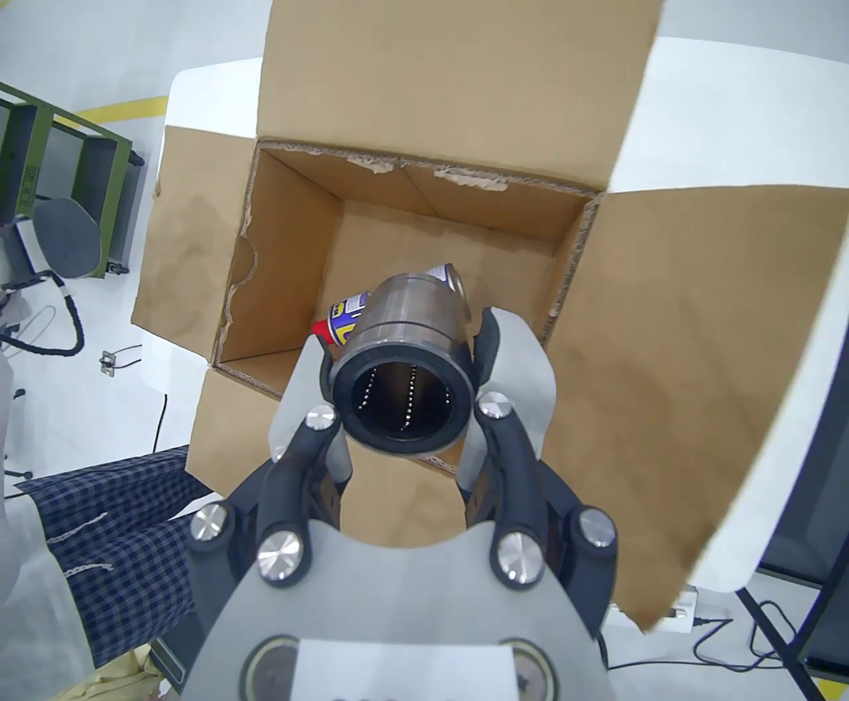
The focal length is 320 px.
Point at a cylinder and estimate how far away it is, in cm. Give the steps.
Position in the image: (402, 380)
Endpoints: (388, 278), (413, 455)
Apparent size = √((413 - 388)² + (455 - 278)²) = 179 px
Real size ≈ 7.3 cm
Depth = focal length × real size / apparent size = 320 × 7.3 / 179 = 13.1 cm
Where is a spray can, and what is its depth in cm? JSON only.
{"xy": [343, 314], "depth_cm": 37.7}
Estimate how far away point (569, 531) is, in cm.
6.9
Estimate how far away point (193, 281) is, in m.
0.328
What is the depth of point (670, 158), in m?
0.313
